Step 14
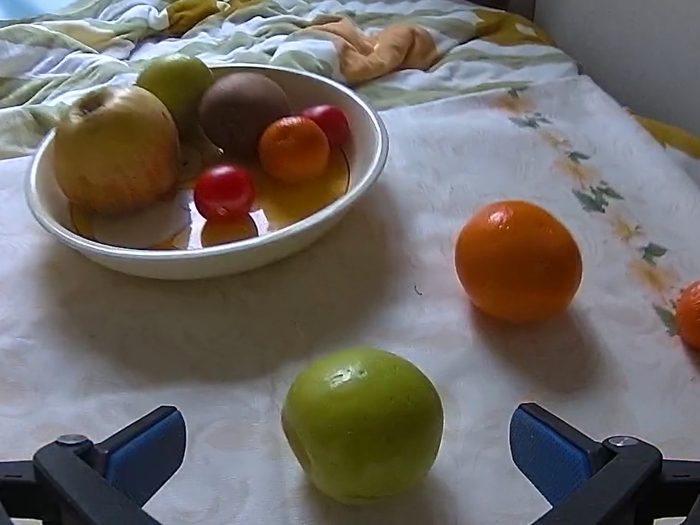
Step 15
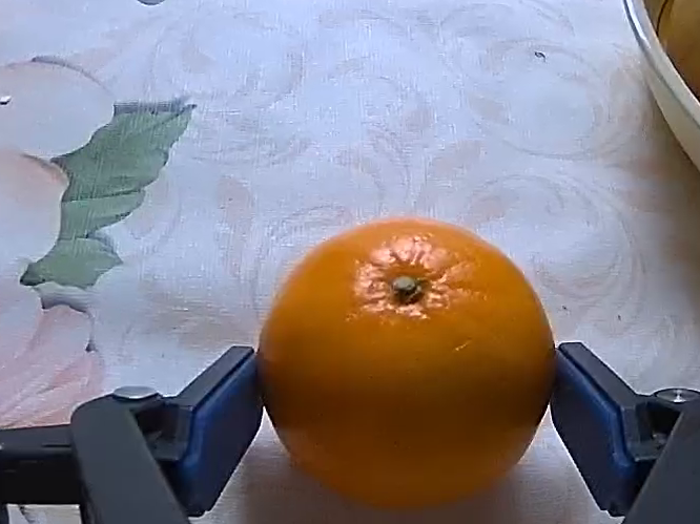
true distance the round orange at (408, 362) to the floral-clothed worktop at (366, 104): 11.8 centimetres
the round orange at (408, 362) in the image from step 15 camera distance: 12.4 centimetres
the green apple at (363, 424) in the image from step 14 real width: 4.8 centimetres
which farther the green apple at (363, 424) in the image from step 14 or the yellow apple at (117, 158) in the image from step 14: the yellow apple
